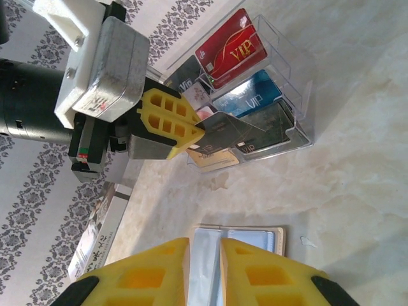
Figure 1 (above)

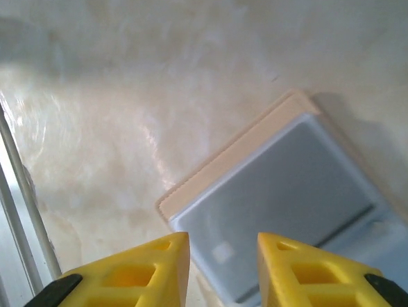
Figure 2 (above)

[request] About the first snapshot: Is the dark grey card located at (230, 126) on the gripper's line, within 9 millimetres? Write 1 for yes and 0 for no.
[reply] 0
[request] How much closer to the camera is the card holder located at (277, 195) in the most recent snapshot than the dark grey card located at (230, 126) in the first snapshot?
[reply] 79 millimetres
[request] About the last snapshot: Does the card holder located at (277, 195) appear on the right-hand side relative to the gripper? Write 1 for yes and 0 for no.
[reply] 1
